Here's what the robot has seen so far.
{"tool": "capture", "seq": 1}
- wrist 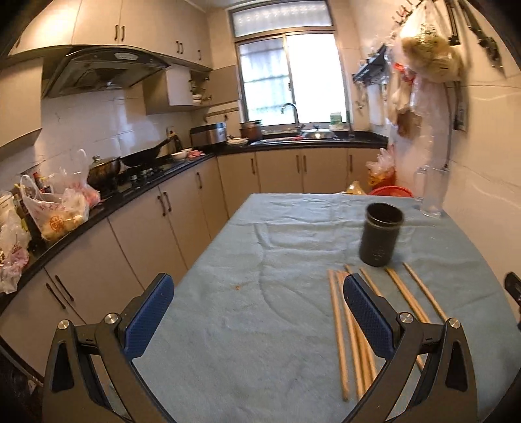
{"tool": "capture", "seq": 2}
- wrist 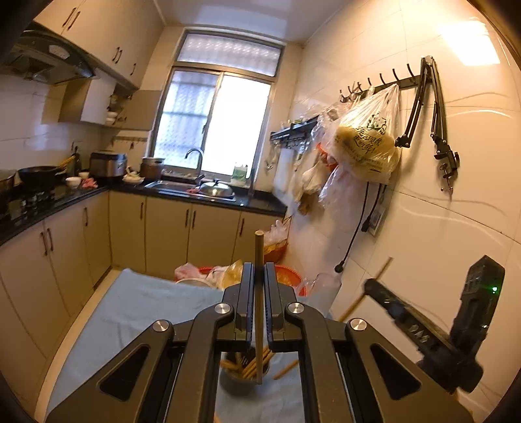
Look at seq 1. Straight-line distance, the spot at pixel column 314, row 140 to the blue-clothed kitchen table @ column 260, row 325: 1481 mm.
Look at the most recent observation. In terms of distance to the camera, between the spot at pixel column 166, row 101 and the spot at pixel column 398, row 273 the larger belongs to the spot at pixel column 166, row 101.
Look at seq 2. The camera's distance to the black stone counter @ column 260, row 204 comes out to 1620 mm.
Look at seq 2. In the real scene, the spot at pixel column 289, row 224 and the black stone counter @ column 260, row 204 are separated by 334 mm, point to point.
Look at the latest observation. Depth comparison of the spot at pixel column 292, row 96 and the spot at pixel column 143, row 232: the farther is the spot at pixel column 292, row 96.
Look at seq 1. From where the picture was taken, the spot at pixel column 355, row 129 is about 1687 mm away.
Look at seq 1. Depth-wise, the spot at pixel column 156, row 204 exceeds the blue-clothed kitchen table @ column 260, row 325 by 750 mm.
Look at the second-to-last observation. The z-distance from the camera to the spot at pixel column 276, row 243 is 443 mm.
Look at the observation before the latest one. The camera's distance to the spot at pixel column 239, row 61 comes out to 1729 mm.
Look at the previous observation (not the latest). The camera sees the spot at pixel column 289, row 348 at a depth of 222 mm.
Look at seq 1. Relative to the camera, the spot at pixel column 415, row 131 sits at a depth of 767 mm.
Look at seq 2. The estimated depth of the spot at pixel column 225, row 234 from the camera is 1503 mm.
